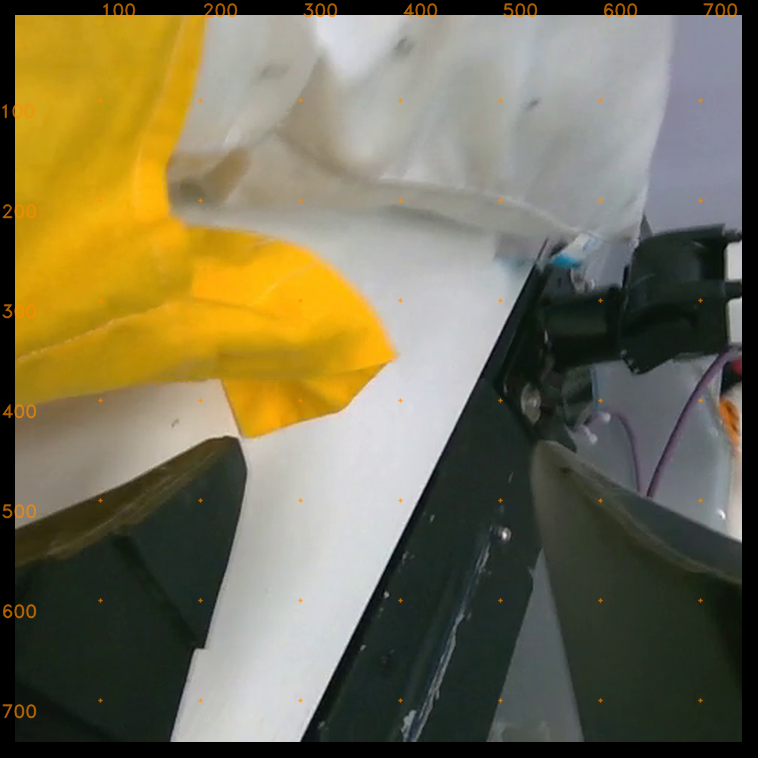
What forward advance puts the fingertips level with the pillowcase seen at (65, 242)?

Approx. 0.025m.

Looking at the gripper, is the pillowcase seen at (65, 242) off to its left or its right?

Left, judging by the image.

